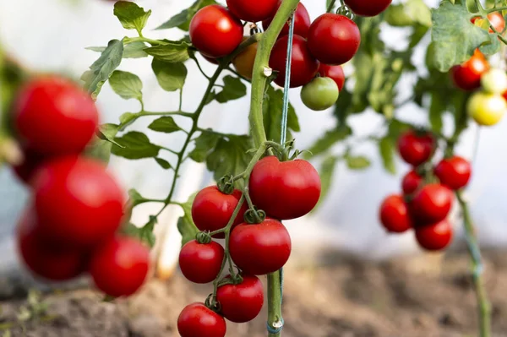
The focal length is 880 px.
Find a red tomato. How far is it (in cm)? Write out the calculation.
Location: (77, 201)
Opposite edges: (43, 165), (111, 236)
Apparent span = sqrt((111 - 43)^2 + (236 - 165)^2) = 98 px
Physical span ≈ 5.8 cm
Distance from the camera = focal length * physical span / apparent span = 880 * 5.8 / 98 = 52.1 cm
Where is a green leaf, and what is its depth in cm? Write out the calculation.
Location: (103, 67)
Opposite edges: (88, 91), (120, 40)
Apparent span = sqrt((120 - 88)^2 + (91 - 40)^2) = 60 px
Physical span ≈ 6.0 cm
Distance from the camera = focal length * physical span / apparent span = 880 * 6.0 / 60 = 88.0 cm
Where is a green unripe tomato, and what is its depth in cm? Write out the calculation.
Location: (319, 94)
Opposite edges: (301, 100), (337, 87)
Apparent span = sqrt((337 - 301)^2 + (100 - 87)^2) = 38 px
Physical span ≈ 4.2 cm
Distance from the camera = focal length * physical span / apparent span = 880 * 4.2 / 38 = 97.3 cm
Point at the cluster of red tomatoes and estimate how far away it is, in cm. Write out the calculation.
Location: (70, 193)
Opposite edges: (36, 78), (106, 293)
Apparent span = sqrt((106 - 36)^2 + (293 - 78)^2) = 226 px
Physical span ≈ 13.6 cm
Distance from the camera = focal length * physical span / apparent span = 880 * 13.6 / 226 = 53.0 cm
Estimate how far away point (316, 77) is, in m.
0.989
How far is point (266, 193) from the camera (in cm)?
81.2
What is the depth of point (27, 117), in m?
0.508
